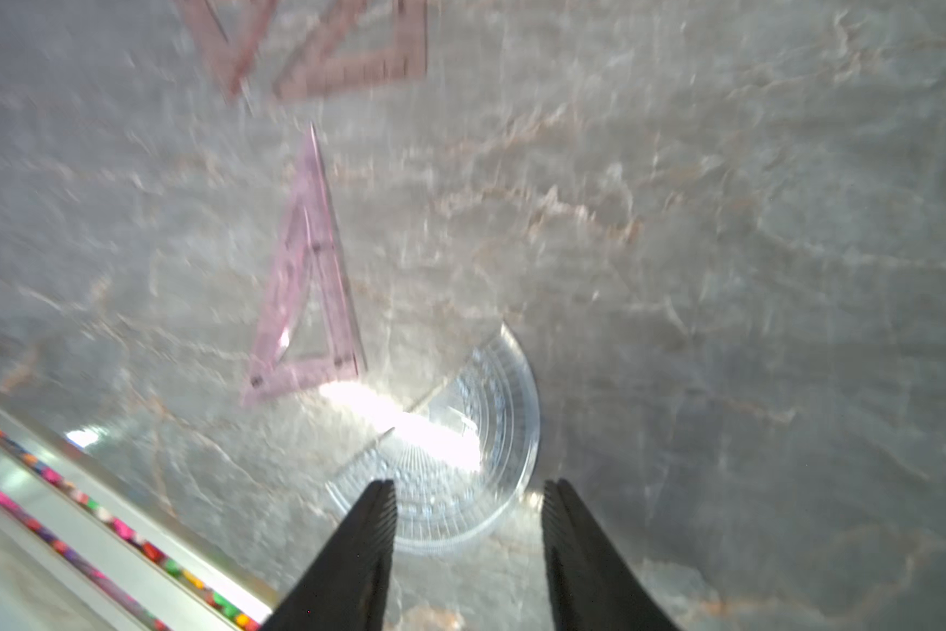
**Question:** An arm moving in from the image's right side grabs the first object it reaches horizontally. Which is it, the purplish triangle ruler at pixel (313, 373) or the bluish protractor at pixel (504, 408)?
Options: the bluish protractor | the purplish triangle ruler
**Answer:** the bluish protractor

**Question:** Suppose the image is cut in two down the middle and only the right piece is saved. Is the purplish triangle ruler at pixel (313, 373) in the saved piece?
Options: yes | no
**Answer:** no

